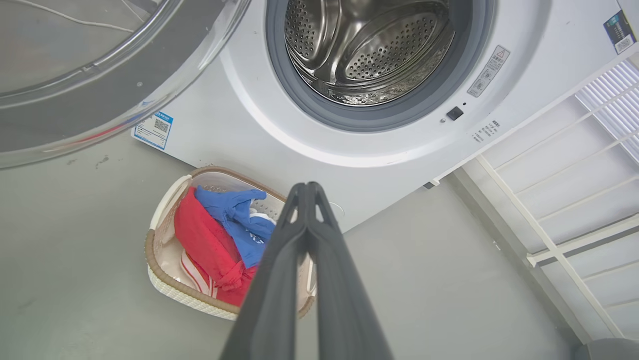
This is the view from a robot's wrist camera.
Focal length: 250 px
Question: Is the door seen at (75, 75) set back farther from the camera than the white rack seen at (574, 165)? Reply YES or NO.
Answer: NO.

